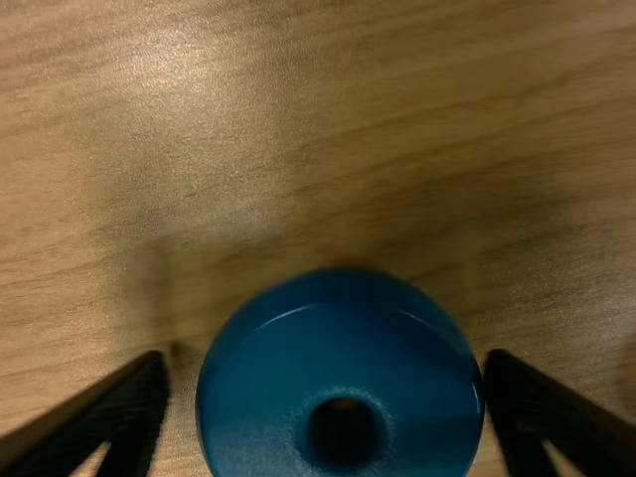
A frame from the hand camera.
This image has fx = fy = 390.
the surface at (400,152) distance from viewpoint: 0.09 m
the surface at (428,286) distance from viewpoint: 0.10 m
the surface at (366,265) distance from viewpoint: 0.09 m
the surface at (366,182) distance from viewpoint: 0.09 m
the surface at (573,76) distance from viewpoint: 0.09 m
